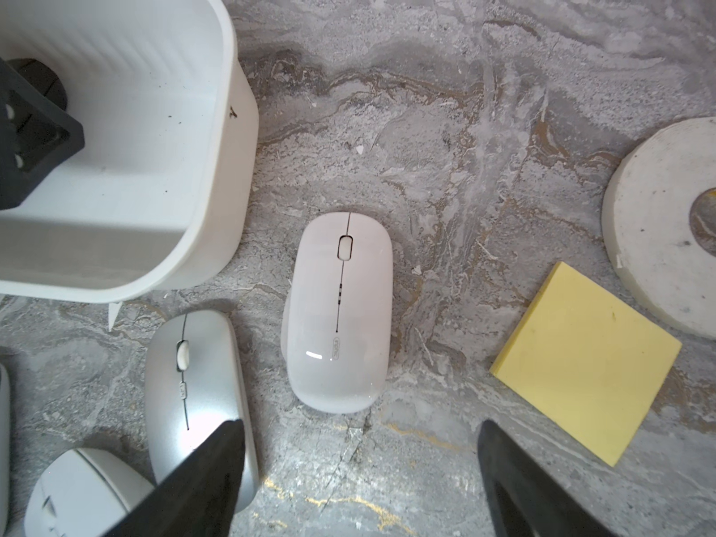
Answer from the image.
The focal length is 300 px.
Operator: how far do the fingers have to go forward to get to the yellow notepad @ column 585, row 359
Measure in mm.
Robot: 69 mm
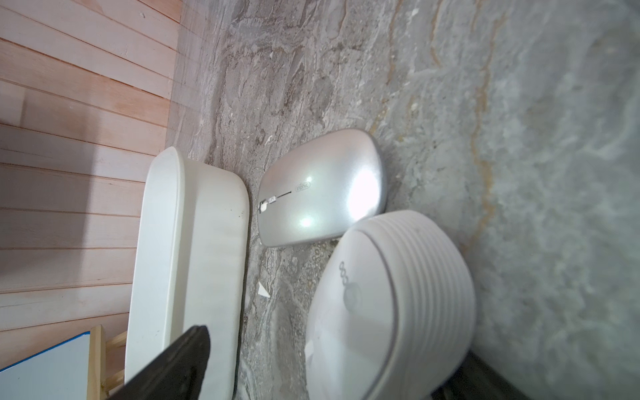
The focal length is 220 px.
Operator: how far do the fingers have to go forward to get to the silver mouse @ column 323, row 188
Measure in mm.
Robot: 41 mm
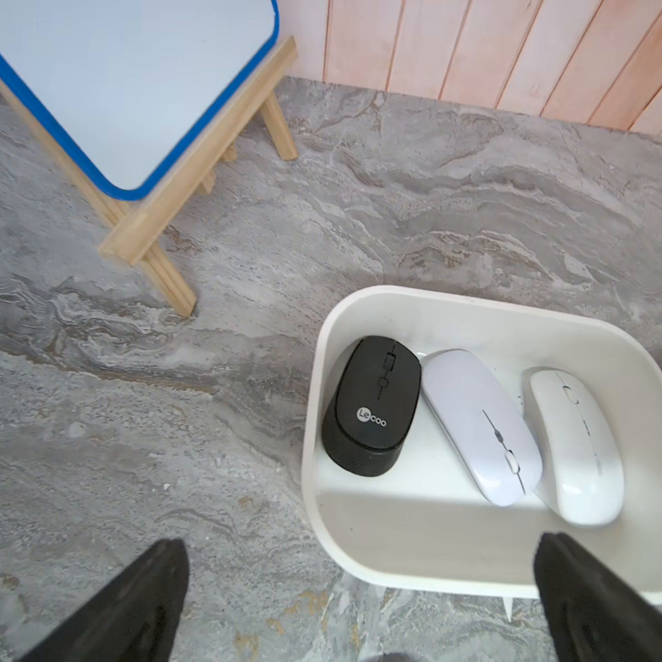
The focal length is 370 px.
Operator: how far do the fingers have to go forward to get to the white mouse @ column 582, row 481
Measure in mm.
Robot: 121 mm
